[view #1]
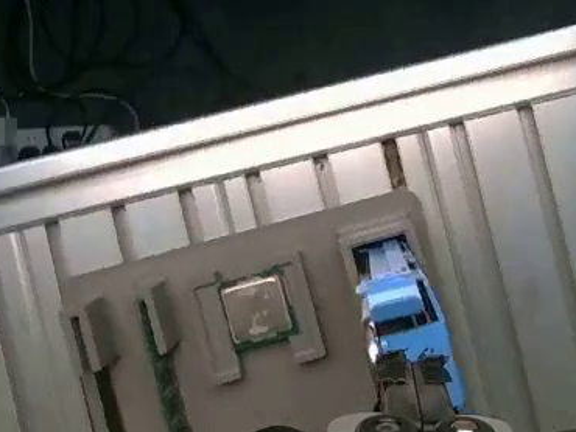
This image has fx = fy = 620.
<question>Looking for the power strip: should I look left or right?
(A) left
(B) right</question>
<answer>A</answer>
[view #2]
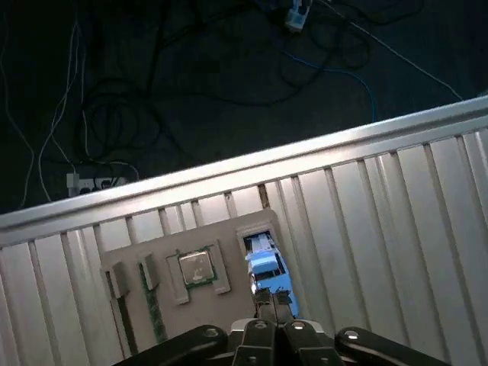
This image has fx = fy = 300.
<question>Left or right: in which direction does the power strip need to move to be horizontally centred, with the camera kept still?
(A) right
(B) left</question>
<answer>A</answer>
